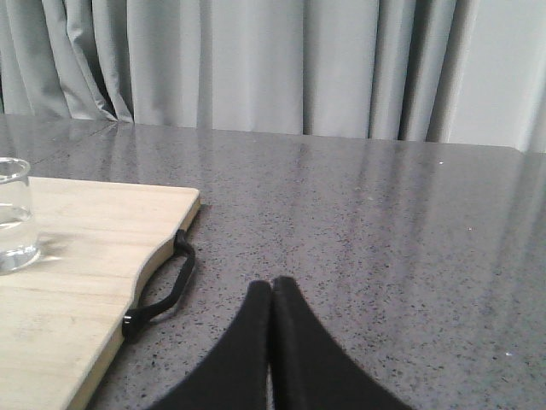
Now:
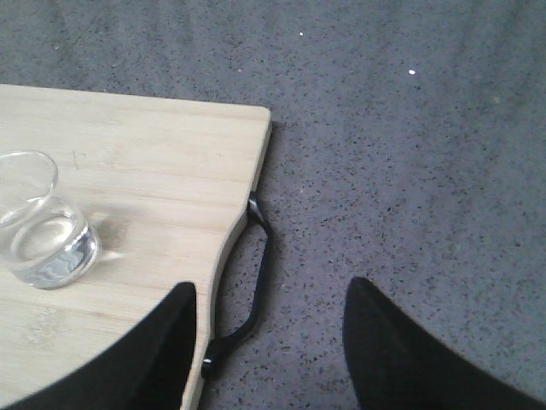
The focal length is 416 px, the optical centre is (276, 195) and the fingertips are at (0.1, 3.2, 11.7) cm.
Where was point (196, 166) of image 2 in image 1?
[134, 214]
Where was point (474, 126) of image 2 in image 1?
[354, 210]
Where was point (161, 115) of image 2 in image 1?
[109, 190]
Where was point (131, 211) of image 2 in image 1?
[74, 236]
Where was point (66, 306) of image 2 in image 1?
[3, 285]
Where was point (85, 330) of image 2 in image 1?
[19, 298]
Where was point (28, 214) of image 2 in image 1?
out of view
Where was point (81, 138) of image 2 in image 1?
[37, 200]
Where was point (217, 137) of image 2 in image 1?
[154, 201]
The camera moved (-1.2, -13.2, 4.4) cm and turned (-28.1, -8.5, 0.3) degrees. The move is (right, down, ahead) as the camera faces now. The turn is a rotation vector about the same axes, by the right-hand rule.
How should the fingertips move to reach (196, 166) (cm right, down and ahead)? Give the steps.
Same point in image 1: (134, 214)
Lens distortion: small
Corrected for the turn = (134, 214) rotated by (28.1, 8.5, -0.3) degrees = (190, 1)
Shift in y = 1 - 166 = -165 px
Pixels from centre = 1 - 195 = -194 px
Depth = (focal length * move down - pixels from centre * move ahead) / shift = (416 * (-13.2) - (-194) * 4.4) / (-165) = (-5491.2 - (-853.6)) / (-165) = -4637.6 / (-165) = 28.1 cm
Right of the camera = (x - centre x) * depth / focal length = (196 - 276) * 28.1 / 416 = -5.4 cm
Down from the camera = (y - centre y) * depth / focal length = (166 - 195) * 28.1 / 416 = -2.0 cm
Offset = (right, down, depth) - fingertips = (-5.4, -2.0, 28.1) - (0.1, 3.2, 11.7) = (-5.5, -5.2, 16.4) cm
Between the fingers? no
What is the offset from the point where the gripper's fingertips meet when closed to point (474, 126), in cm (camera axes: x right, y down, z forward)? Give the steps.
Same point in image 1: (354, 210)
Lens distortion: small
Corrected for the turn = (354, 210) rotated by (28.1, 8.5, -0.3) degrees = (434, -14)
Shift in y = -14 - 126 = -140 px
Pixels from centre = -14 - 195 = -209 px
Depth = (focal length * move down - pixels from centre * move ahead) / shift = (416 * (-13.2) - (-209) * 4.4) / (-140) = (-5491.2 - (-919.6)) / (-140) = -4571.6 / (-140) = 32.7 cm
Right of the camera ~ 15.4 cm
Down from the camera ~ -5.3 cm
Offset = (right, down, depth) - fingertips = (15.4, -5.3, 32.7) - (0.1, 3.2, 11.7) = (15.3, -8.5, 21.0) cm
Between the fingers? no
